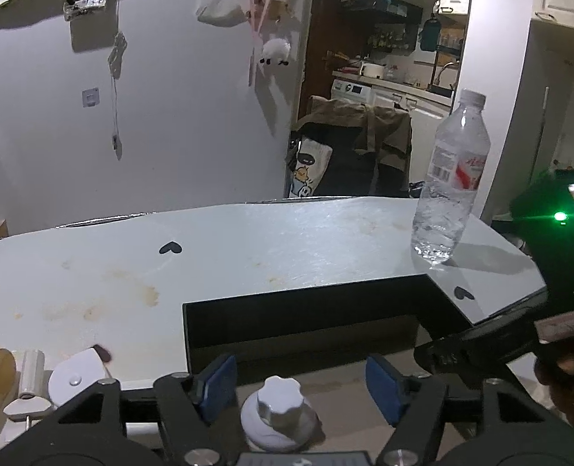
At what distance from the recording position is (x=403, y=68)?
2.613 metres

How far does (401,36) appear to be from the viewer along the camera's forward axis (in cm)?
251.4

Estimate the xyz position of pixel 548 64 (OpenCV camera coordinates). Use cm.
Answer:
(126.7, -91.4, 114.2)

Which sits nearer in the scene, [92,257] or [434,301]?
[434,301]

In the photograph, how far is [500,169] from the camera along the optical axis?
1403 mm

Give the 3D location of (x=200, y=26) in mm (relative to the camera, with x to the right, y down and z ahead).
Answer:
(-259, -628, 848)

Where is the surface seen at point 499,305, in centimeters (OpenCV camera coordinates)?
(25.3, 7.9, 33.6)

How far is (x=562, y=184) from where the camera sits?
108 millimetres

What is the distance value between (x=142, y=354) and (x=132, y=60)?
0.926m

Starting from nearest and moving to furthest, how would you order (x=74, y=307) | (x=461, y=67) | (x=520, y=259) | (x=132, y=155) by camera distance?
(x=74, y=307), (x=520, y=259), (x=132, y=155), (x=461, y=67)

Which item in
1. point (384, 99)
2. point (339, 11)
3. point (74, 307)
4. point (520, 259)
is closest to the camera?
point (74, 307)

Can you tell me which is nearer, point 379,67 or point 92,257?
point 92,257

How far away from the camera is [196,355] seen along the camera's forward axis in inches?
8.91

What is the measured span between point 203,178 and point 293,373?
947 millimetres

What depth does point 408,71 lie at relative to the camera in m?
2.560

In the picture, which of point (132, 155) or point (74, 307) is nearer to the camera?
point (74, 307)

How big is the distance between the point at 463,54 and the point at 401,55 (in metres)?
1.244

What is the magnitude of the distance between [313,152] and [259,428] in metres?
0.989

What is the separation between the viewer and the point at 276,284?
34.1 cm

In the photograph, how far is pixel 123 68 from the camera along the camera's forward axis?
2.746 ft

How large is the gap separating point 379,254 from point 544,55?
1.627 metres

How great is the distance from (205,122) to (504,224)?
4.915 feet

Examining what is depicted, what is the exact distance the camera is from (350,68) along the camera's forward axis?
2670 millimetres
